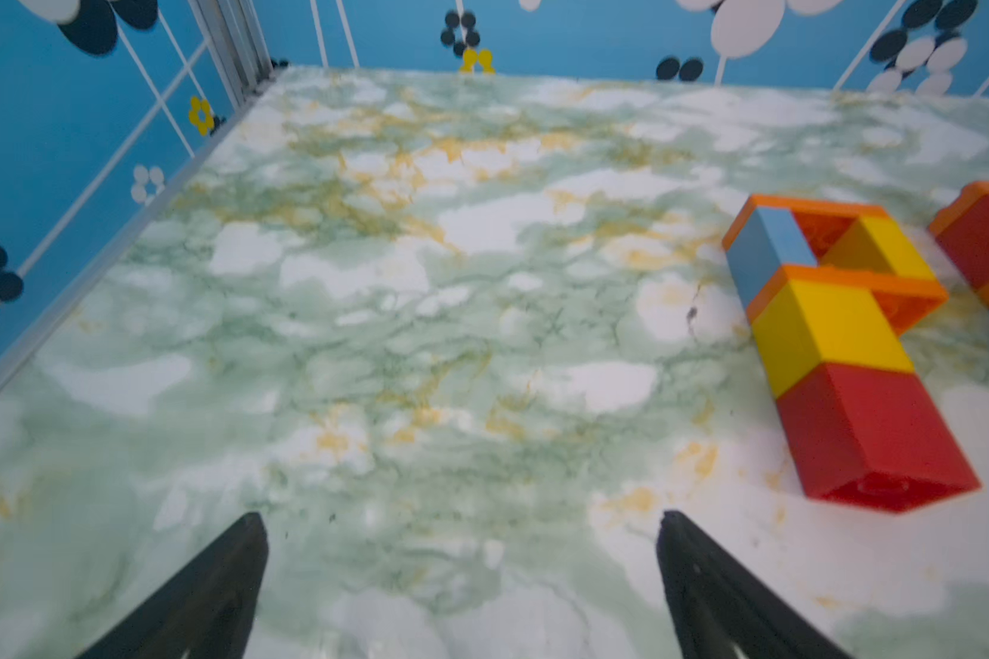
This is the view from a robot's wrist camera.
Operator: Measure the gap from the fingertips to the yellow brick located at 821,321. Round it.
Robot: 0.17 metres
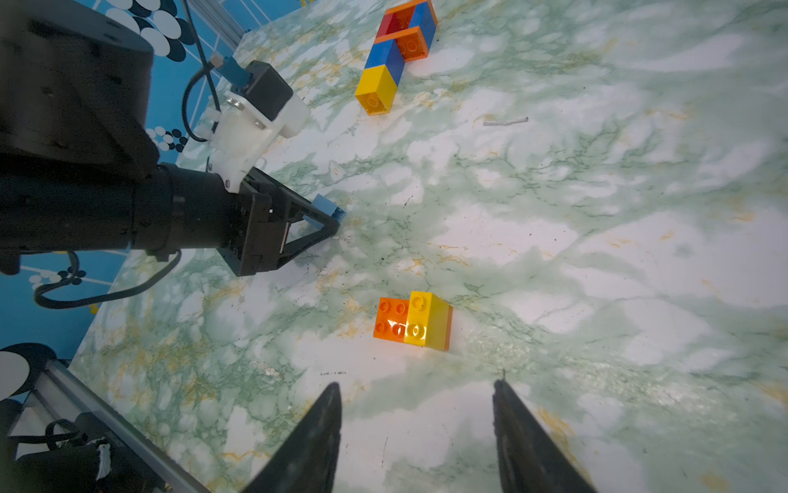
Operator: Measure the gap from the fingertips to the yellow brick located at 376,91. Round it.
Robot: 0.31 metres
